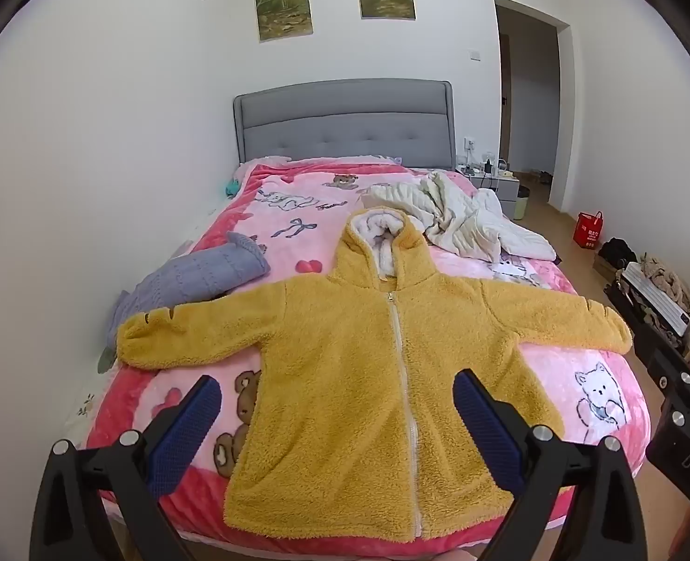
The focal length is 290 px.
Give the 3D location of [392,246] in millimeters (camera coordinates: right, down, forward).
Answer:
(135, -97, 807)

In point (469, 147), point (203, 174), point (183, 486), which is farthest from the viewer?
point (469, 147)

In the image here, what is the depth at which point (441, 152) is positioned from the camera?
184.7cm

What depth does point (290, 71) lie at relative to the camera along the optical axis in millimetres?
1675

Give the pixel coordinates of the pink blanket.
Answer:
[590, 386]

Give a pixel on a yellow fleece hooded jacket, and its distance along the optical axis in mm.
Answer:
(366, 367), 484 mm

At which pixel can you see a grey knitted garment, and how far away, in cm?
[194,279], 69.8 cm

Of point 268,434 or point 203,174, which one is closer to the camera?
point 268,434

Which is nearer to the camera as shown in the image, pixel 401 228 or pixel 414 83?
pixel 401 228

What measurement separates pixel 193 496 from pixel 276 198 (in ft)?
4.299

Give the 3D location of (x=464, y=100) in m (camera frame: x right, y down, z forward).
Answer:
(0.942, -1.430, 1.781)

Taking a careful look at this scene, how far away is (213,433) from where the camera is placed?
0.409 meters

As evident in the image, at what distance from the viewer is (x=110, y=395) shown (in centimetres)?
44.0

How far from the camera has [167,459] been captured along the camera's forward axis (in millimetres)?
61

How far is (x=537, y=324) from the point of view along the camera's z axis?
52.6cm

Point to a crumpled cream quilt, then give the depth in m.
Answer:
(459, 218), 0.857 m

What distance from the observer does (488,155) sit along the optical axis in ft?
6.665

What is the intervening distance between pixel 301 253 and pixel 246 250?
0.571ft

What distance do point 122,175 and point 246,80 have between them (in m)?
1.457

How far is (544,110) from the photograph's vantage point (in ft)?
9.198

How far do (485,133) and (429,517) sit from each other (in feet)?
8.161
